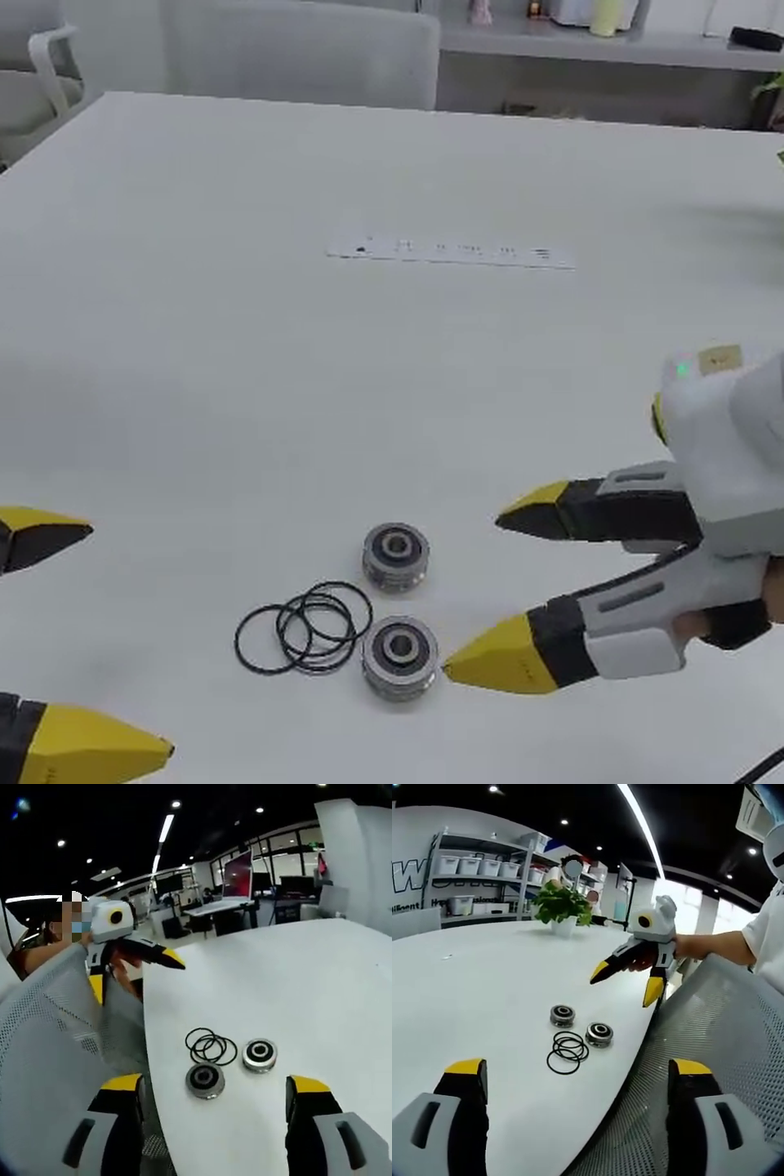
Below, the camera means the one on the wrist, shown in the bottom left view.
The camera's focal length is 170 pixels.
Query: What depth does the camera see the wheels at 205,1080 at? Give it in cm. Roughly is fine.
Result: Approximately 16cm.
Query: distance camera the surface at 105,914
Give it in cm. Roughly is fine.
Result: Depth: 24cm.
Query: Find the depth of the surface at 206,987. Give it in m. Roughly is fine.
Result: Depth: 0.34m.
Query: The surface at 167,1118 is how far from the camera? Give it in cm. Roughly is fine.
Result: Estimated at 14cm.
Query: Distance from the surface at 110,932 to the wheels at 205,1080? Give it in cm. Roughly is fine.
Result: My estimate is 26cm.
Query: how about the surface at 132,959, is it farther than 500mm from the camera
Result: nope
